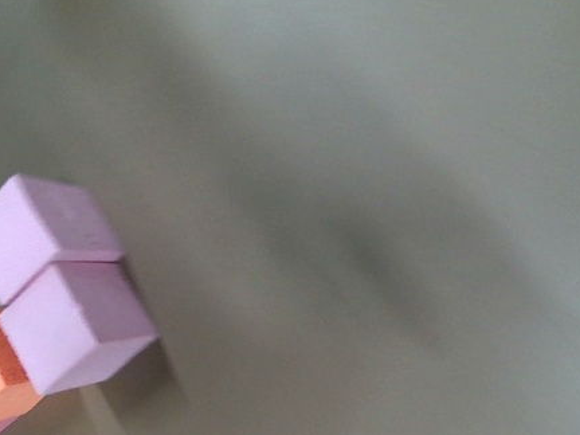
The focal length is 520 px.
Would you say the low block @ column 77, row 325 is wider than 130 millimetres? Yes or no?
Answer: no
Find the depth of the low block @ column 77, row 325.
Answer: 312 millimetres
